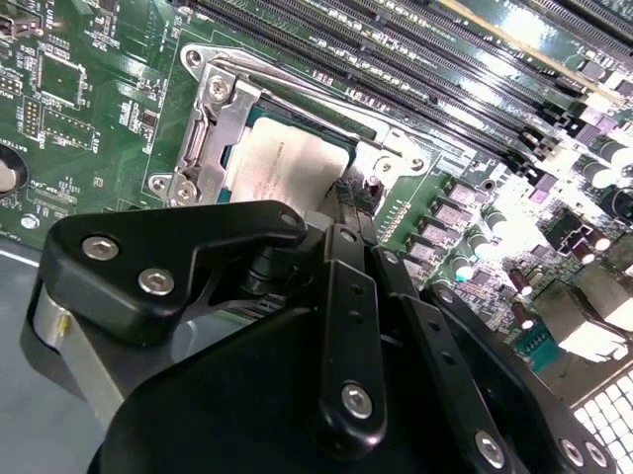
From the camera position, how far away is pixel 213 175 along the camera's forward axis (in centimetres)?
15.9

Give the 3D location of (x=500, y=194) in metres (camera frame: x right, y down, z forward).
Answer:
(0.078, -0.017, 0.164)

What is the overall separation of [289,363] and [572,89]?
0.129 meters

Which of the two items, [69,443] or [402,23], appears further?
[69,443]

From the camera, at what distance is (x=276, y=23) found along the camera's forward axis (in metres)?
0.132

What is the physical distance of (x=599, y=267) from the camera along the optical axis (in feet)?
0.567

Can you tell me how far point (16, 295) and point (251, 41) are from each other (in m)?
0.150

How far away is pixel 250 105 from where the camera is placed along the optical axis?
14.3cm

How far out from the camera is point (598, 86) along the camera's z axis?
13.8 cm

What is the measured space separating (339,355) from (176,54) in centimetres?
12.6

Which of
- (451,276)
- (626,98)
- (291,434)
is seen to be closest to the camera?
(291,434)

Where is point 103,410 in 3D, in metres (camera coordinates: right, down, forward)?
(-0.036, 0.030, 0.065)

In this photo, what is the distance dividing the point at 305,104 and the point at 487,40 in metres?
0.066

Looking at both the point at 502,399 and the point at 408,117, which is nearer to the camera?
the point at 502,399

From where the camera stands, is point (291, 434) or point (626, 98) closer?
point (291, 434)

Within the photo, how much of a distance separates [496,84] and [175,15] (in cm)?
11.5

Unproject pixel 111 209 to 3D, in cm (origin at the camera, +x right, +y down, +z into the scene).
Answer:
(-9.3, -1.2, 17.8)

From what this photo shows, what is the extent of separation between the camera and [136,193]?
6.79 inches

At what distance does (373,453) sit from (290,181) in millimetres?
110

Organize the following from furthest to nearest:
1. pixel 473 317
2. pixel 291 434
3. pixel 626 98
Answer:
pixel 626 98 → pixel 473 317 → pixel 291 434

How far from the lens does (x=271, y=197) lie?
16.0 cm

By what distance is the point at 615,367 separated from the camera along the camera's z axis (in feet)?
0.552

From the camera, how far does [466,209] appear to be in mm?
168
